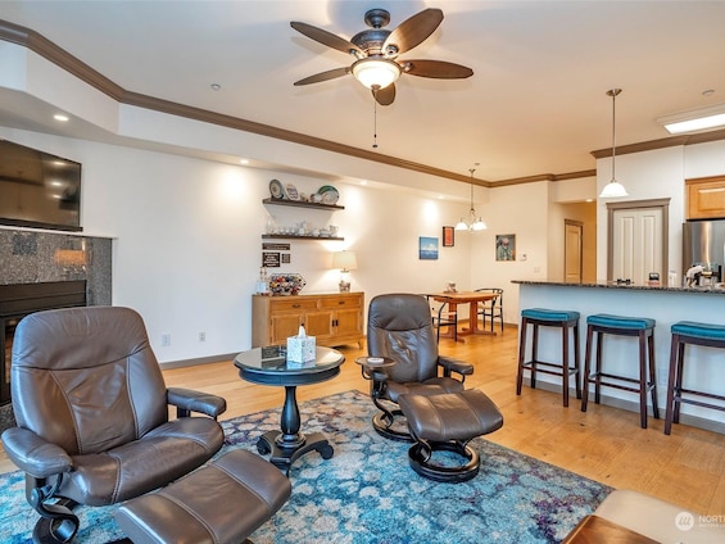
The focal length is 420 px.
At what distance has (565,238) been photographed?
8235mm

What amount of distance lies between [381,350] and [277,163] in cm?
299

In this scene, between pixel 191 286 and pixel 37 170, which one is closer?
pixel 37 170

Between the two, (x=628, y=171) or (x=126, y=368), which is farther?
(x=628, y=171)

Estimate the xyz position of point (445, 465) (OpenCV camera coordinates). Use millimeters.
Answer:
(509, 1180, 2563)

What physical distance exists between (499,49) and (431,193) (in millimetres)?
4199

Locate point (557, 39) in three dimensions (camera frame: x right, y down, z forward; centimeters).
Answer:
(141, -168, 303)

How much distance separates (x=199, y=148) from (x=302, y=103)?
124 centimetres

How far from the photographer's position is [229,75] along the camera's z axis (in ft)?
11.9

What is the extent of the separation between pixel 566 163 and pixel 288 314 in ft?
16.5

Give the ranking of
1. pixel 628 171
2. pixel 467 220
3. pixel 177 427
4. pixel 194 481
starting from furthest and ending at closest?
pixel 467 220 > pixel 628 171 > pixel 177 427 > pixel 194 481

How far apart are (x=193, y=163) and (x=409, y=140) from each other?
2744 mm

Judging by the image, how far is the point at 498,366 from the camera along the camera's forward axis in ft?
16.7

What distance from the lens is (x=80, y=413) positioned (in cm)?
201

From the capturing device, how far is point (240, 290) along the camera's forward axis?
5.31m

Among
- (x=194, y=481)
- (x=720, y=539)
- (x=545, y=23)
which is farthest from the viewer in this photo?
(x=545, y=23)

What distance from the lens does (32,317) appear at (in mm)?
2040

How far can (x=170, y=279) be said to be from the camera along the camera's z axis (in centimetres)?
476

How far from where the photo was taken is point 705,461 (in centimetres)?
273

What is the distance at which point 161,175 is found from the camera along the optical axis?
467cm

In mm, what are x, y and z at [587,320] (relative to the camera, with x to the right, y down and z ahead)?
(2033, 435, 3807)

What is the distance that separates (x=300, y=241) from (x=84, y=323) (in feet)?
12.6

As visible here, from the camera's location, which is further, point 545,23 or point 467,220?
point 467,220
